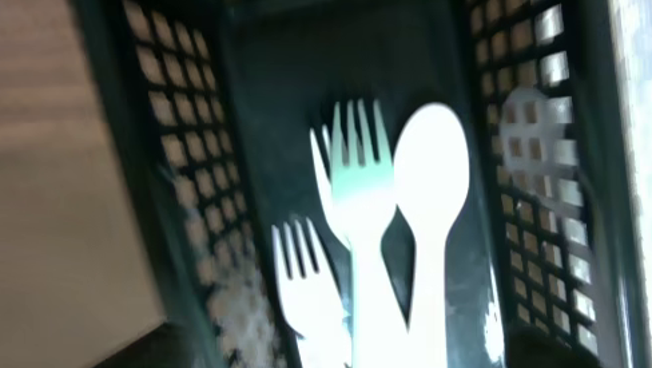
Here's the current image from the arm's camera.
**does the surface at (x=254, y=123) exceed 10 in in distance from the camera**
No

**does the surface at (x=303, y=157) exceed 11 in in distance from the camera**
No

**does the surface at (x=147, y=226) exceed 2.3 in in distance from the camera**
Yes

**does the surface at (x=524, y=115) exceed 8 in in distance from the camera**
No

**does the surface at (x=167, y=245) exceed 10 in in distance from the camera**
No

